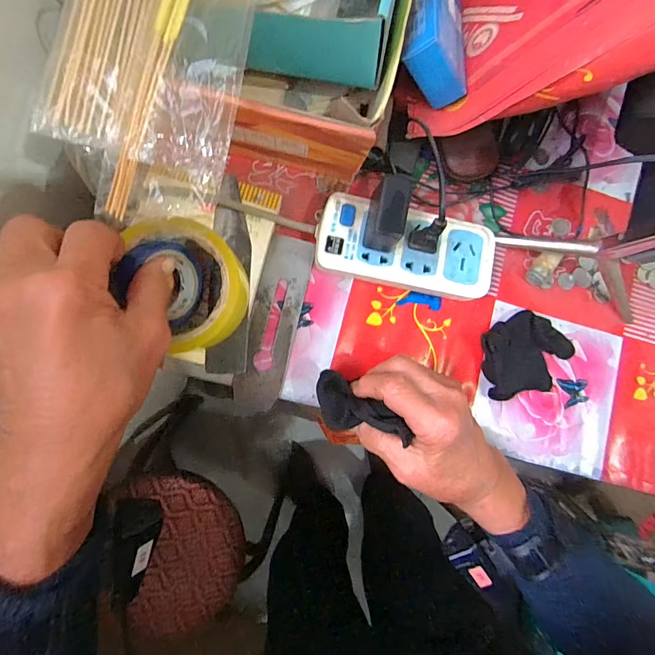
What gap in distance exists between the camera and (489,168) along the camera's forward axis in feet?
1.171

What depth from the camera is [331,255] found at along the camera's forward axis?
34.1cm

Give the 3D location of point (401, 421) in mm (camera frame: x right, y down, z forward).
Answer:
(59, 73, 310)

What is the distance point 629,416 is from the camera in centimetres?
40.5

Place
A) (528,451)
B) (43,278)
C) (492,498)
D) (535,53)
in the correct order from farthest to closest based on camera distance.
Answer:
(528,451)
(492,498)
(535,53)
(43,278)

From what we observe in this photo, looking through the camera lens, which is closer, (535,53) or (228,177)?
(535,53)

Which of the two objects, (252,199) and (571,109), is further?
(571,109)

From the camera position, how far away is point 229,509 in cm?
75.5

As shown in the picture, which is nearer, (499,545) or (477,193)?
(499,545)

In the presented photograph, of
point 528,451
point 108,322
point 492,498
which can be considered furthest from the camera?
point 528,451

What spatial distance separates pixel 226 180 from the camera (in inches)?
13.30

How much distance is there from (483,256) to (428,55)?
17.8 centimetres

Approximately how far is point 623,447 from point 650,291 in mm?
171

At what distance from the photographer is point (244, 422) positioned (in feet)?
3.719

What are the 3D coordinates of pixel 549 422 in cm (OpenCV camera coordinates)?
(22.6, 9.4, 39.0)

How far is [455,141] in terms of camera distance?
1.164ft

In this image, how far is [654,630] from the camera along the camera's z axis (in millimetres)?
344

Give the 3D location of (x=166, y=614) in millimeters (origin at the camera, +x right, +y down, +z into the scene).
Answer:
(-282, 500, 722)

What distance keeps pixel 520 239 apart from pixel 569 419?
0.631 ft

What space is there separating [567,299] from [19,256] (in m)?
0.461

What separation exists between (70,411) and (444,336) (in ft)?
1.016

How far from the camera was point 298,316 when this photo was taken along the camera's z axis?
367 millimetres

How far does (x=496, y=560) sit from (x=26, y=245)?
433 millimetres
